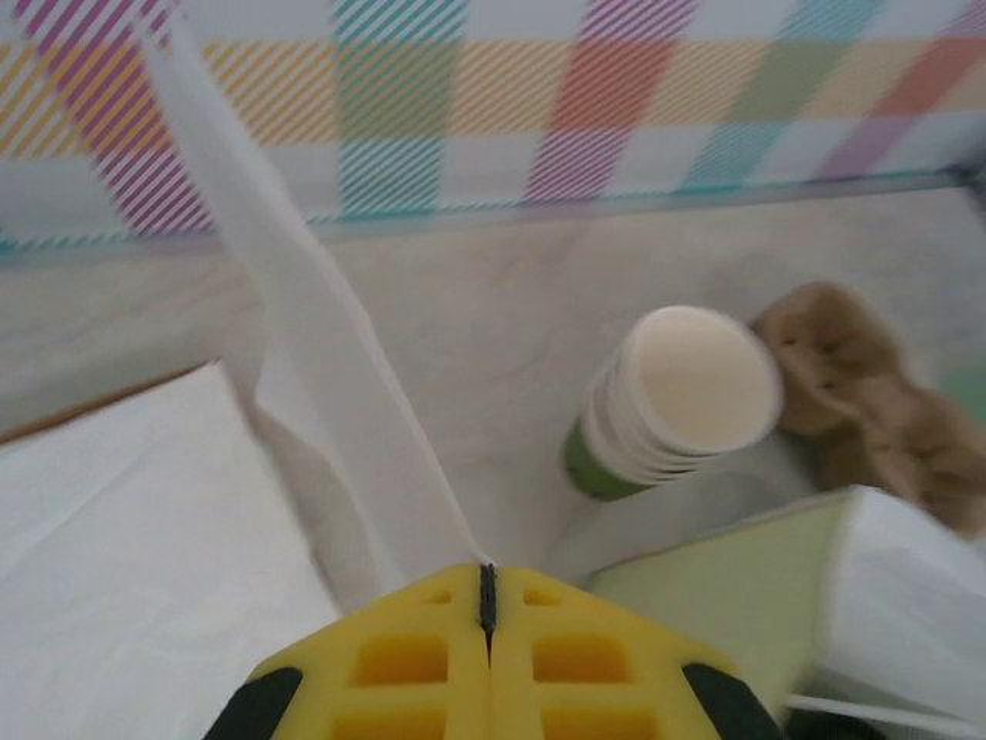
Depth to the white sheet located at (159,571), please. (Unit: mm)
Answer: 340 mm
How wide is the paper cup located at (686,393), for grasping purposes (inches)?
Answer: 3.3 in
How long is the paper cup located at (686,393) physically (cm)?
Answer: 14.2 cm
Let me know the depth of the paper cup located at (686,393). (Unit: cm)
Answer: 34.6 cm
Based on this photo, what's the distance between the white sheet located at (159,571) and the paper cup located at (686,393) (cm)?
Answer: 31.6 cm
